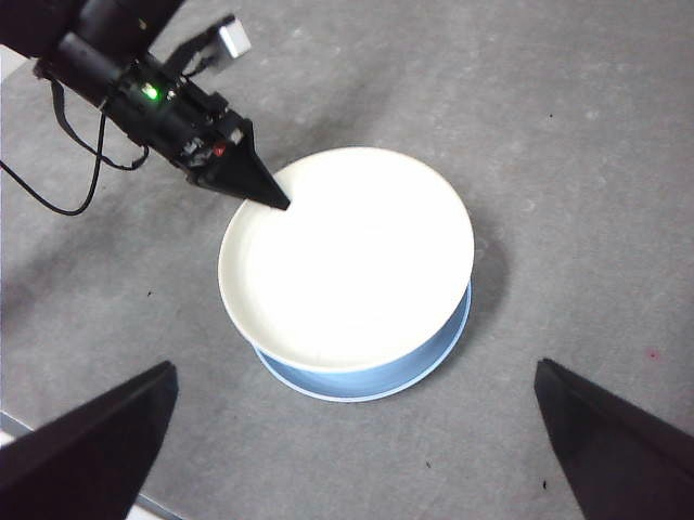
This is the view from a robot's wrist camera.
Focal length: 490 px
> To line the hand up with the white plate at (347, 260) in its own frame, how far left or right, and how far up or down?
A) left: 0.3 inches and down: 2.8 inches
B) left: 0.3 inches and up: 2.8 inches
A
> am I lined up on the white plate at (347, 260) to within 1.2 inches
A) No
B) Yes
A
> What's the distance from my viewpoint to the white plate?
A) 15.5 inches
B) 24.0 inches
A
